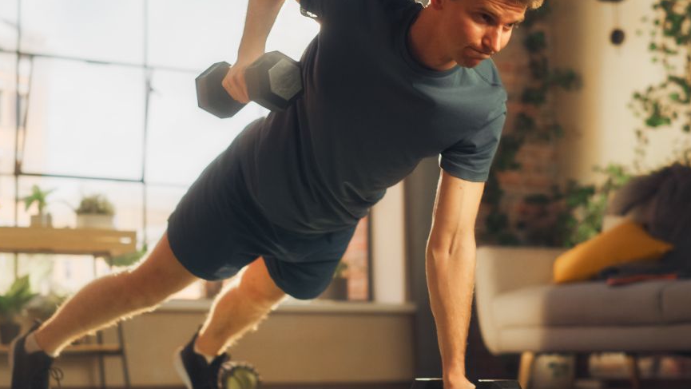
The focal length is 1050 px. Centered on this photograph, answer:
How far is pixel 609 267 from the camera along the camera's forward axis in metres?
4.34

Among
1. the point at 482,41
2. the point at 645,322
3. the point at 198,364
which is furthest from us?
the point at 645,322

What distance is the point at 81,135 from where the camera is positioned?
534 cm

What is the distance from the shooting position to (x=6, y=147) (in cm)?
517

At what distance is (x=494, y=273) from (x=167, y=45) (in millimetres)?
2159

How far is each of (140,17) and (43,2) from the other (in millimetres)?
509

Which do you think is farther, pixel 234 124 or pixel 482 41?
pixel 234 124

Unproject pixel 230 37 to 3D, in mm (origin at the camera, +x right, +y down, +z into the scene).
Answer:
(-632, -865, 5770)

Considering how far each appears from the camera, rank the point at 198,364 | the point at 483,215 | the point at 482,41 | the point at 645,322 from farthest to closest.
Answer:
the point at 483,215 > the point at 645,322 > the point at 198,364 > the point at 482,41

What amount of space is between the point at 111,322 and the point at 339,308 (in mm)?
3082

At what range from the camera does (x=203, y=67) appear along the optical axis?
5.63 metres

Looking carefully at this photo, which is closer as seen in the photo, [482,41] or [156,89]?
[482,41]

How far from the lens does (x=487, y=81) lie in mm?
2046

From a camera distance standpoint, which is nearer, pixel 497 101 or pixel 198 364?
pixel 497 101

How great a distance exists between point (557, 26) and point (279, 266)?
413 centimetres

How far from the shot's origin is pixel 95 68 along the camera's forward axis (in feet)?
17.7

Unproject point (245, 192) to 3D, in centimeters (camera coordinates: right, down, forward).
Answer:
(-21, -1, 224)

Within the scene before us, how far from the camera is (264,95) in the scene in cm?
194

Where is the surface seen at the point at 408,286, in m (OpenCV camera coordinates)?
(0.34, 0.50, 5.71)

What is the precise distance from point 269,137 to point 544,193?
4.12m

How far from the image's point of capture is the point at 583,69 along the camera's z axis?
5.99 meters

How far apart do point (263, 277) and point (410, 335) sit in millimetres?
3187

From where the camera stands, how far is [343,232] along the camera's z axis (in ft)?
7.85
